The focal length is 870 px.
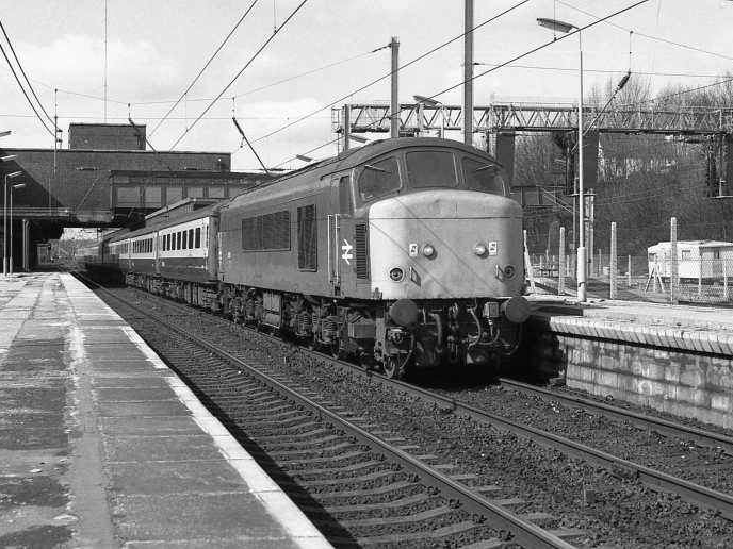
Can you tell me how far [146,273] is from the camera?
41.3m

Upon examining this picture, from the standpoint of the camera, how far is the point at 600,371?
12667mm

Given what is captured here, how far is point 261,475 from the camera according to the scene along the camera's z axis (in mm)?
6480

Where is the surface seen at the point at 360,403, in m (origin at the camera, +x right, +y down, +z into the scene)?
(-0.08, 1.70, 11.48)

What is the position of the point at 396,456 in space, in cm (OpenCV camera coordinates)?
(29, 172, 822)

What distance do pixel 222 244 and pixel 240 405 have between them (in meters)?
11.9

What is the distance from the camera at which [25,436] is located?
746cm

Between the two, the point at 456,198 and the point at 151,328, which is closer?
the point at 456,198

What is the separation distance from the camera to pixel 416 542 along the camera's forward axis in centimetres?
610

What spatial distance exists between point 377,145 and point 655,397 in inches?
210

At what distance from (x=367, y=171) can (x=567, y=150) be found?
22799mm

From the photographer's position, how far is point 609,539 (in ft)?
20.0

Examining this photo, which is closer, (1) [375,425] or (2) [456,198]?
(1) [375,425]

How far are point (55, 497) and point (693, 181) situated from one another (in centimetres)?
5340

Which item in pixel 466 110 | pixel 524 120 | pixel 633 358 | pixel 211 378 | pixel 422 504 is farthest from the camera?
pixel 524 120

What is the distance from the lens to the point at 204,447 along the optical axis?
24.4ft

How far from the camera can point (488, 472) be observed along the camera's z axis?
7.83 meters

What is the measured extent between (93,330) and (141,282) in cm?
2792

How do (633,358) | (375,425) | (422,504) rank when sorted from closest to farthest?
(422,504) → (375,425) → (633,358)

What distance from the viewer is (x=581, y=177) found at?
24226mm

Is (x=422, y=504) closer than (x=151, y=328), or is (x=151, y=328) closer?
(x=422, y=504)

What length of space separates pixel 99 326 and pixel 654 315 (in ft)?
39.7

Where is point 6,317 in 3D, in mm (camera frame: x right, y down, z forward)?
(-8663, 1039, 20907)
